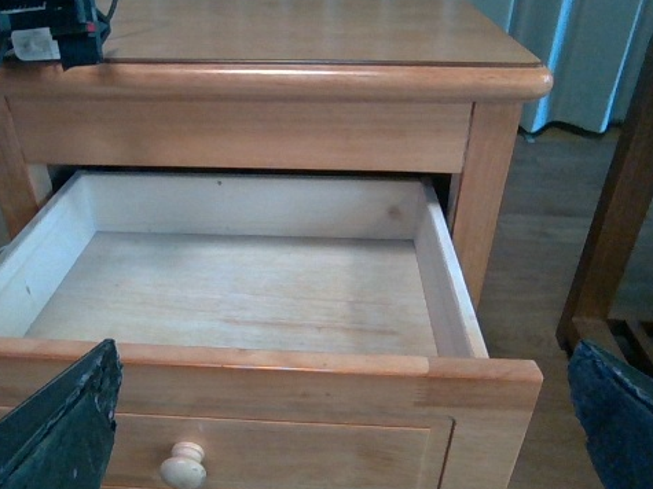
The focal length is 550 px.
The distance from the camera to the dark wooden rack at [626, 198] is 71.5 centimetres.
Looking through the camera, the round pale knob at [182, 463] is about 29.4 centimetres away.
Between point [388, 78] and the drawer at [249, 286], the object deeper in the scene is the drawer at [249, 286].
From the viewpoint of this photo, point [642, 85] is 65.0 centimetres away.
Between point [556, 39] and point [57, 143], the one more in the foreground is point [57, 143].
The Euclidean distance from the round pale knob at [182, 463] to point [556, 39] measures 143.9 centimetres.
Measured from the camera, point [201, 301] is 47.2 centimetres away.
